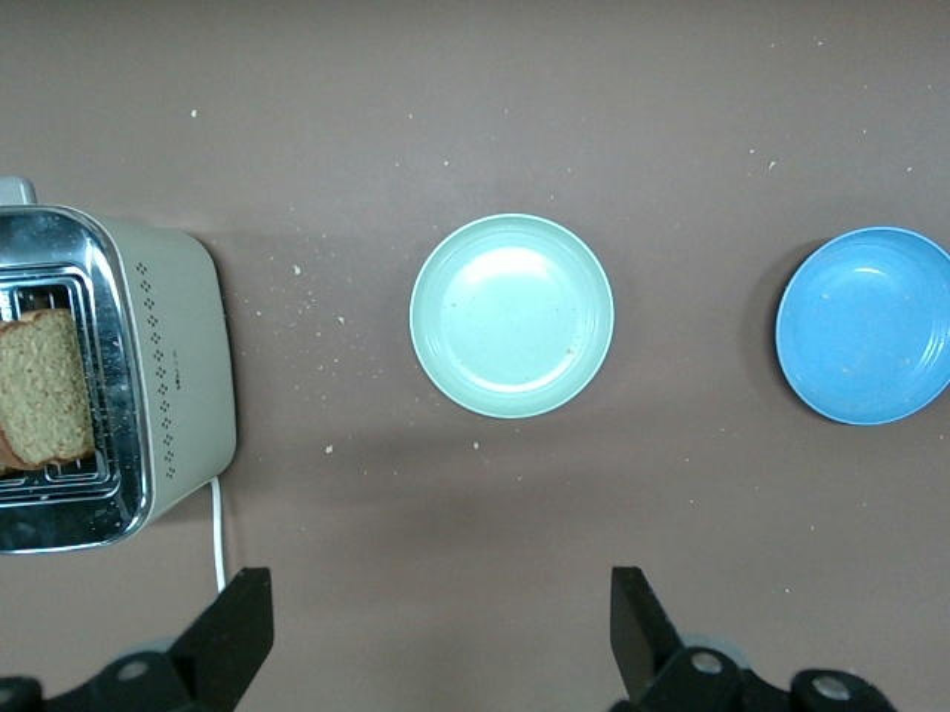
If the image centre were the origin and the x-axis pointed right, would the toaster's x value be positive or negative?

negative

The toaster would linger in the frame longest under a pan in which direction, left or right?

left

